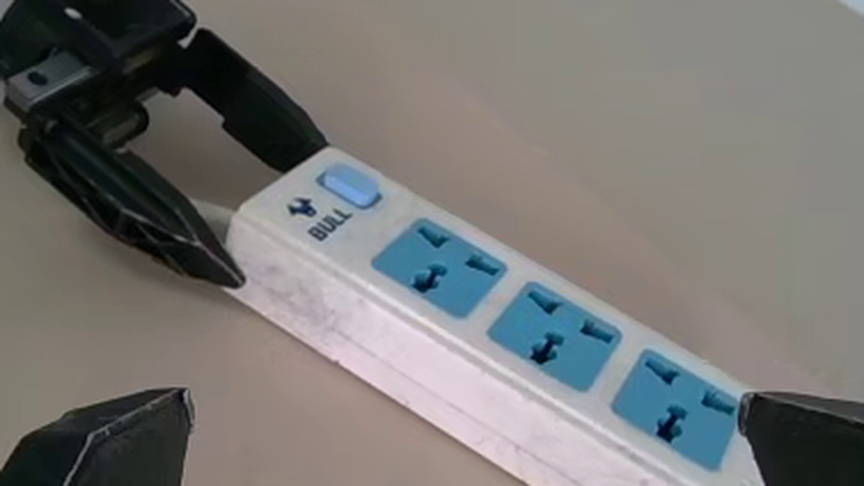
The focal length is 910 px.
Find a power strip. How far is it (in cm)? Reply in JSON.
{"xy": [574, 395], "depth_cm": 26.4}
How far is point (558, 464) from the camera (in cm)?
27.0
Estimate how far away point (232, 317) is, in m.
0.298
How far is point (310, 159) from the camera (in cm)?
31.2
